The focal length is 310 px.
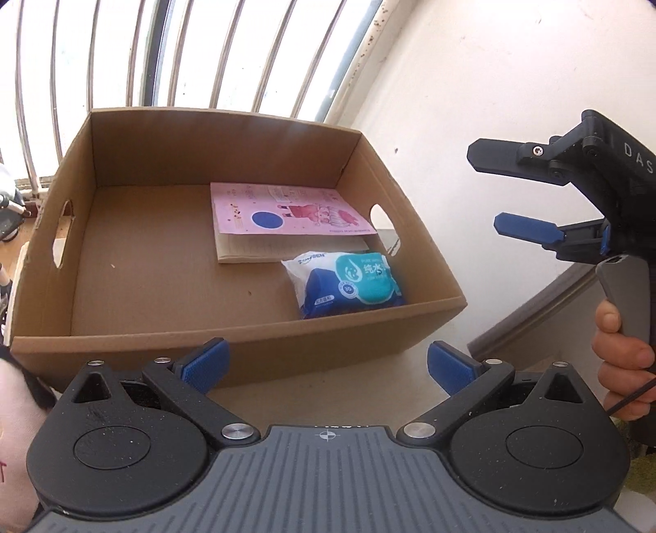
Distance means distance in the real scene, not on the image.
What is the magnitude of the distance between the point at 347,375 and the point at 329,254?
126 millimetres

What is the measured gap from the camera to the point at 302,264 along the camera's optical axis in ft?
0.98

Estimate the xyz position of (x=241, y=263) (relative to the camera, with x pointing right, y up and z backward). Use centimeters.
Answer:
(-10.0, 0.7, -32.9)

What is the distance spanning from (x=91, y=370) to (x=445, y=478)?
104 mm

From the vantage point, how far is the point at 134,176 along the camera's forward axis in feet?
1.02

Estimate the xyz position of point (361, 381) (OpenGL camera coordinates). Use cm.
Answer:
(3.0, -11.6, -30.2)

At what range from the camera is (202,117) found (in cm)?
29.0

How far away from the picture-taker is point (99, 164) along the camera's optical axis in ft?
0.90

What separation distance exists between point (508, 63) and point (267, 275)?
1.784 ft

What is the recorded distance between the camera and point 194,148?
12.51 inches

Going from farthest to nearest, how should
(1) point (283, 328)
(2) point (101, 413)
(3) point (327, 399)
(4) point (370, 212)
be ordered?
(4) point (370, 212) → (3) point (327, 399) → (1) point (283, 328) → (2) point (101, 413)

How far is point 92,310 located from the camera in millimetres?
229

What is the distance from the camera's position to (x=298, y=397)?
0.27 meters

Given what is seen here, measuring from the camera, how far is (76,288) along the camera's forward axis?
9.04 inches

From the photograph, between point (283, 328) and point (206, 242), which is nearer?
point (283, 328)

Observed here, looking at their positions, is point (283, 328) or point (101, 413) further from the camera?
point (283, 328)

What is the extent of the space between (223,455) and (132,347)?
117mm

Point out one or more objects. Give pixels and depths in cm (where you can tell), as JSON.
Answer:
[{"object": "white wall", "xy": [492, 82], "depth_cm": 42.8}, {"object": "pink notebook", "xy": [287, 217]}, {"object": "blue-and-white wet wipes pack", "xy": [349, 283], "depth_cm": 29.5}, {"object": "open cardboard box", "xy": [246, 328]}]
